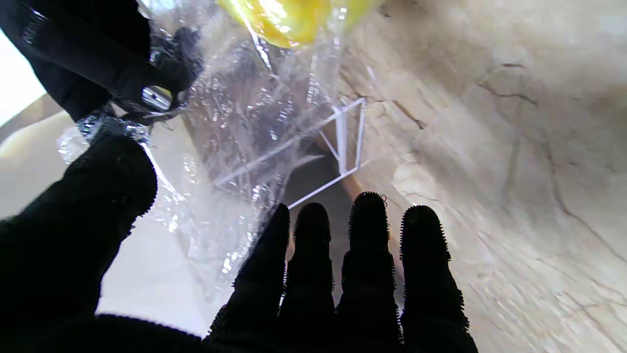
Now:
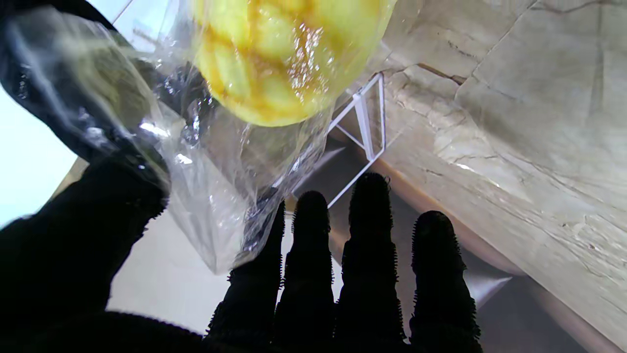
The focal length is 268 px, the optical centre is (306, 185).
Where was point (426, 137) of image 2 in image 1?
[390, 167]
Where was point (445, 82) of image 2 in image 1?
[410, 123]
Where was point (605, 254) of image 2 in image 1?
[503, 309]
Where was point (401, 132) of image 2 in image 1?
[373, 156]
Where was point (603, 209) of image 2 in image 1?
[505, 267]
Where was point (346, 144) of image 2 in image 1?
[326, 153]
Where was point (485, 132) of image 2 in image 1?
[433, 176]
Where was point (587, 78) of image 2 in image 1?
[506, 154]
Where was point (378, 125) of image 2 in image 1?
[356, 144]
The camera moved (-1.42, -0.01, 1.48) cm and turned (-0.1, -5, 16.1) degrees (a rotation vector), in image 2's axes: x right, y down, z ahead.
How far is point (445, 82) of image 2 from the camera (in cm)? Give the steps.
In image 1: (410, 123)
Lens distortion: small
Without the rotation = (410, 123) rotated by (0.1, 5, -16.1) degrees = (415, 90)
Shift in x = 415 − 445 = -30 px
Pixels from centre = 415 − 306 = 109 px
Depth = (focal length × move right − pixels from centre × move ahead) / shift = (268 × (-1.42) − 109 × 1.48) / (-30) = (-380.56 − 161.32) / (-30) = -541.88 / (-30) = 18.1 cm
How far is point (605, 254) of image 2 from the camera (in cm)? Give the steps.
In image 1: (503, 309)
Lens distortion: too large to triangulate
Depth ≈ 20.3 cm
